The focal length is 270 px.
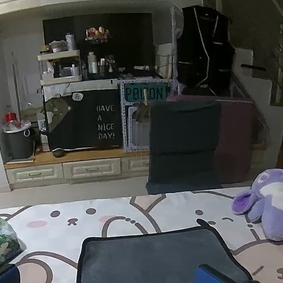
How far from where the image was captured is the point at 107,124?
2.18 metres

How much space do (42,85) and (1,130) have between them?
529 mm

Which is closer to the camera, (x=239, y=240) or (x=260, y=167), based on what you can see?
(x=239, y=240)

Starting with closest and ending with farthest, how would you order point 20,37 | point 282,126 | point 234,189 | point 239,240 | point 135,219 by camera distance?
1. point 239,240
2. point 135,219
3. point 234,189
4. point 20,37
5. point 282,126

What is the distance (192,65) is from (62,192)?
145.1cm

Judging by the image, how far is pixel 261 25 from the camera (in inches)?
79.99

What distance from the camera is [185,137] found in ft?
4.30

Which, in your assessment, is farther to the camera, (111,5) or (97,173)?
(97,173)

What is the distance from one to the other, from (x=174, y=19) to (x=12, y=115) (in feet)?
5.10

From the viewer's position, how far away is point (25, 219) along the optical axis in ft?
1.88

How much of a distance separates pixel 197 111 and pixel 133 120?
3.032ft

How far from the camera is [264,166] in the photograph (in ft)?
8.28

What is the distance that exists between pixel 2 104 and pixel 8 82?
0.26 metres

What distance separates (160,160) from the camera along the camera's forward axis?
1326 mm

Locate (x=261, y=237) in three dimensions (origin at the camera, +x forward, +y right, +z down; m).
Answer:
(0.528, 0.277, 0.199)

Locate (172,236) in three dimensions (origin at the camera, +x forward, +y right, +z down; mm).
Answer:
(521, 67, 192)

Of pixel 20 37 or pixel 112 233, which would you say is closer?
pixel 112 233

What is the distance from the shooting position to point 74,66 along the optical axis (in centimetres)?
203.0

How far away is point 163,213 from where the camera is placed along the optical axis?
0.61m

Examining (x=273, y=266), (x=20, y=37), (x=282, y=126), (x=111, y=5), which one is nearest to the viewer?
(x=273, y=266)

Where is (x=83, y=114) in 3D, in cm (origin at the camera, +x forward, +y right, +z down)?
(212.4, -46.4, -22.5)

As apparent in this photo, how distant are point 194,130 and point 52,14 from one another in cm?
160.4

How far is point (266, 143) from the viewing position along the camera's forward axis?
7.972ft
